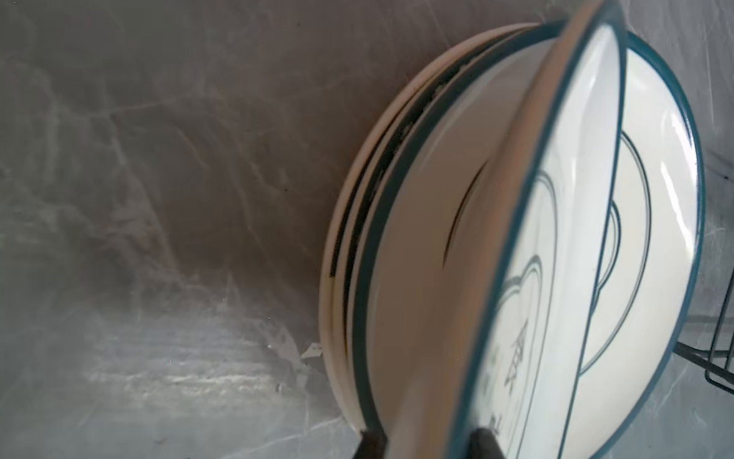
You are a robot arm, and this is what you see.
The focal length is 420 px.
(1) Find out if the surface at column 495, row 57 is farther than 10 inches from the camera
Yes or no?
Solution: No
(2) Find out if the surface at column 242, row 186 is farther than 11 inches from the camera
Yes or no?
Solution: No
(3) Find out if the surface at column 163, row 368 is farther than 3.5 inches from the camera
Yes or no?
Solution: Yes
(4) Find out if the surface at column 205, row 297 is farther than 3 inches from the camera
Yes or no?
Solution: Yes
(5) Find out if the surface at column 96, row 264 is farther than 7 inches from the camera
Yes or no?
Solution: No
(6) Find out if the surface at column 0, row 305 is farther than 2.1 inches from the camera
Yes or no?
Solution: Yes
